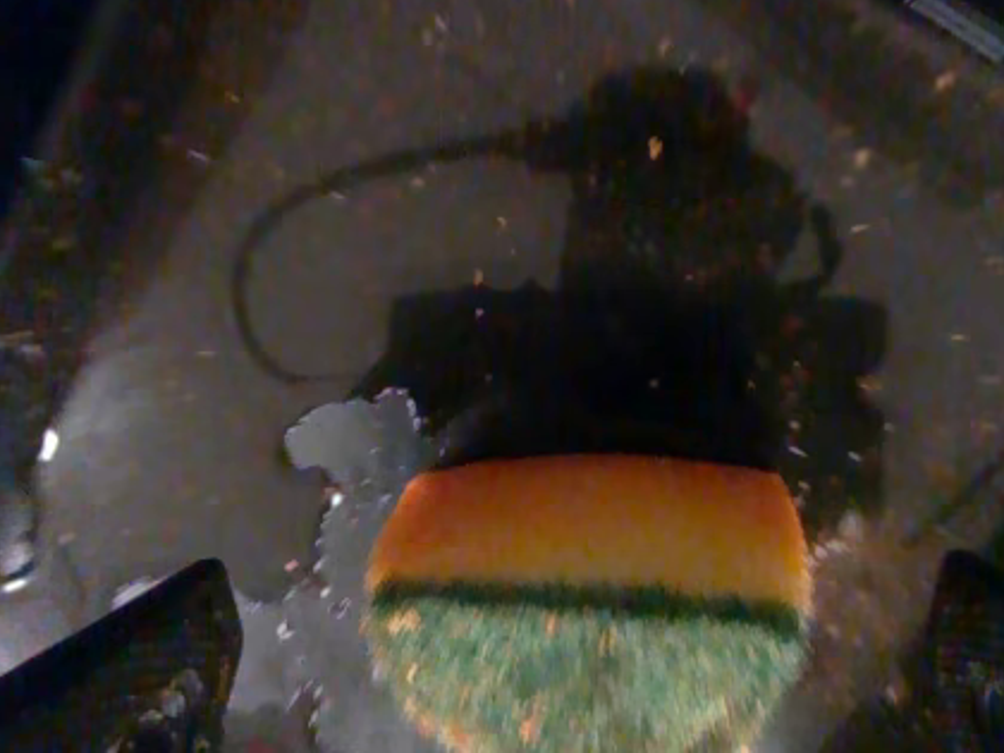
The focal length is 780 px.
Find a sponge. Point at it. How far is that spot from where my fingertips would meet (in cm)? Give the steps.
Where the fingertips would meet: at (582, 598), depth: about 9.5 cm
Sponge: at (591, 582), depth: about 9.4 cm
Ahead = object depth - fingertip depth = 9.4 - 9.5 = -0.1 cm
Right of the fingertips: about 0.1 cm
Down from the fingertips: about -0.2 cm
Straight-line distance = sqrt(ahead^2 + right^2 + down^2) = sqrt((-0.1)^2 + 0.1^2 + (-0.2)^2) = 0.2 cm
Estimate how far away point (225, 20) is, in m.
0.107
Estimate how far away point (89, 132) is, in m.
0.112
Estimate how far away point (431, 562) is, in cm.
9.8
